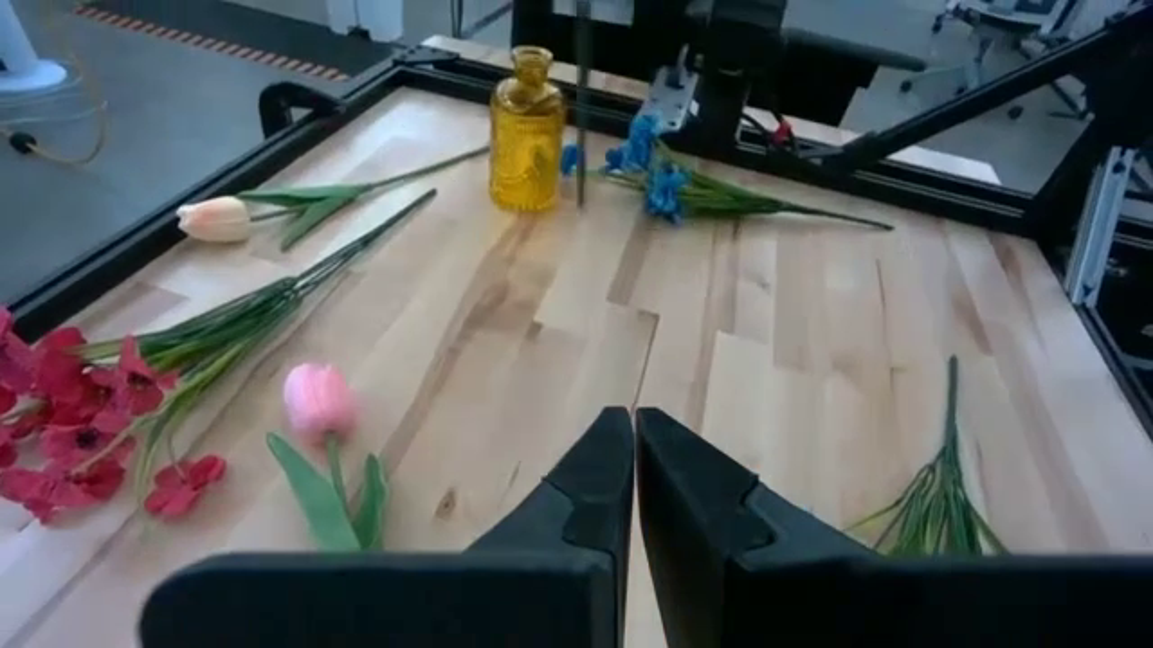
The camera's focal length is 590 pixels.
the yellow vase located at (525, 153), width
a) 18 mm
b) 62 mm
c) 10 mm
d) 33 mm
b) 62 mm
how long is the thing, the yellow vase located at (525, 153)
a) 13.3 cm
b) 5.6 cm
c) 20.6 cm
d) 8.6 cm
a) 13.3 cm
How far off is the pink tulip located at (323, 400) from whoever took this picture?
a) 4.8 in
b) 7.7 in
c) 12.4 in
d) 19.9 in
c) 12.4 in
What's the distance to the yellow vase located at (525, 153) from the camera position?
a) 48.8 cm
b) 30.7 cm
a) 48.8 cm
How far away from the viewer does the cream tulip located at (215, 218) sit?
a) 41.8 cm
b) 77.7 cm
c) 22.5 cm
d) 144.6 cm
a) 41.8 cm
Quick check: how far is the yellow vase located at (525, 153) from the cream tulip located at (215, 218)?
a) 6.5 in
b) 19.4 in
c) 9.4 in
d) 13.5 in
c) 9.4 in
